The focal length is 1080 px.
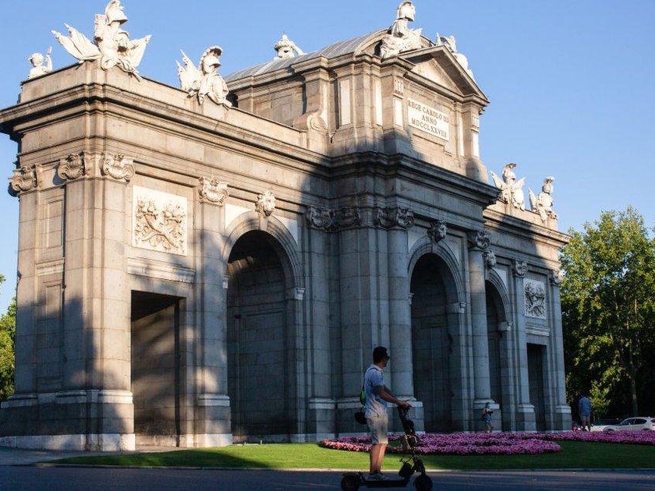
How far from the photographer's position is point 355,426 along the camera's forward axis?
44.5 metres

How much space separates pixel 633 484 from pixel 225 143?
24349 millimetres

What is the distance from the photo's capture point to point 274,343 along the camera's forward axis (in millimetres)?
45703

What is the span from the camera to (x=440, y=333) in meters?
52.8

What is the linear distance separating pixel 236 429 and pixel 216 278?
344 inches

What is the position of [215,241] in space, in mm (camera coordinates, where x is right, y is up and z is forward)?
(-4206, 161, 40809)

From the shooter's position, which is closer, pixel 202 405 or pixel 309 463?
pixel 309 463

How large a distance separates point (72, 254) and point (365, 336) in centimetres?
1383

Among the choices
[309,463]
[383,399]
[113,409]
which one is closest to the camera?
[383,399]

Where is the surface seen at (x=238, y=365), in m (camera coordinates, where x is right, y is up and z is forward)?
(-3.79, -5.16, 46.53)

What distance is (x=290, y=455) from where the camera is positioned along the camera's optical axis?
31.2 meters

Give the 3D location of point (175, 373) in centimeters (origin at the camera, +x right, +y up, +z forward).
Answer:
(-557, -469, 3969)

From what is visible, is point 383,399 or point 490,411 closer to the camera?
point 383,399

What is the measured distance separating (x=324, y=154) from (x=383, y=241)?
447 cm

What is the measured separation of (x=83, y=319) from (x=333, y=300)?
529 inches

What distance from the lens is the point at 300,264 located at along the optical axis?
45.3m

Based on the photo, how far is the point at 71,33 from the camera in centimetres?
3775

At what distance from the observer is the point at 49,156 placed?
38.1 meters

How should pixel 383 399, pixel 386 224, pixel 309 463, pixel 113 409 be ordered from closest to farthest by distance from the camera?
pixel 383 399 < pixel 309 463 < pixel 113 409 < pixel 386 224

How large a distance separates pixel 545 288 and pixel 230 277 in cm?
2649

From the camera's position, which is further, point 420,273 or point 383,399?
point 420,273

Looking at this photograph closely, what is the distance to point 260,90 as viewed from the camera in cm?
4977

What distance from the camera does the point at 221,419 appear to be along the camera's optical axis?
3934 centimetres
